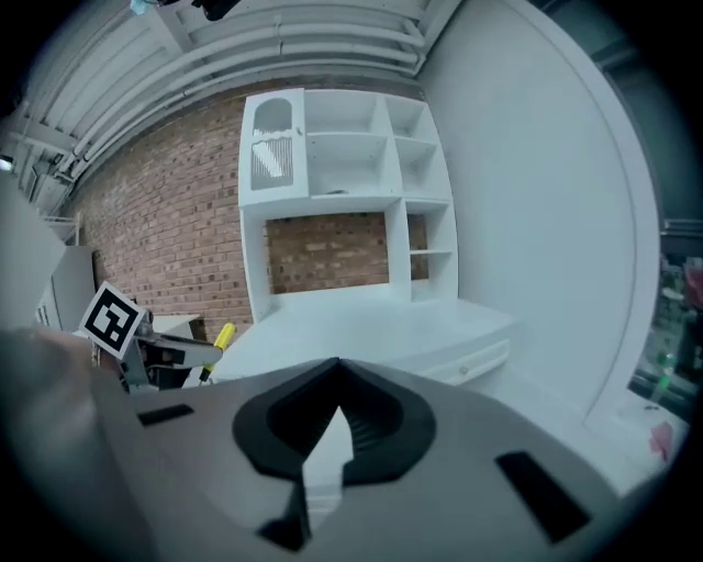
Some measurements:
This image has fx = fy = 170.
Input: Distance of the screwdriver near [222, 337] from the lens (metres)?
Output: Approximately 0.222 metres.
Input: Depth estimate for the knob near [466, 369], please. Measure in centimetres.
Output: Around 38.6 centimetres.
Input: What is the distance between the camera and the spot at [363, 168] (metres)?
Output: Its depth is about 0.847 metres.
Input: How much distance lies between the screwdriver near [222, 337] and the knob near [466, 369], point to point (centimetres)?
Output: Roughly 59.7 centimetres.
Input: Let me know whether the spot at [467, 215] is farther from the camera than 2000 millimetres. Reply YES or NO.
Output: NO
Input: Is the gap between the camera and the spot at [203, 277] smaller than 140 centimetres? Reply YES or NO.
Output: YES
